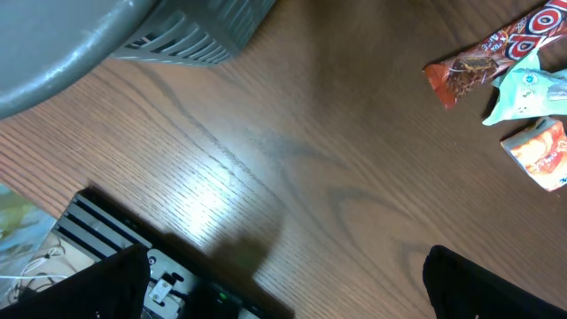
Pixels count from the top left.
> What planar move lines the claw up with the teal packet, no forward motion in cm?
right by 24.6, up by 0.3
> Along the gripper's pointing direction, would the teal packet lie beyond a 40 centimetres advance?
No.
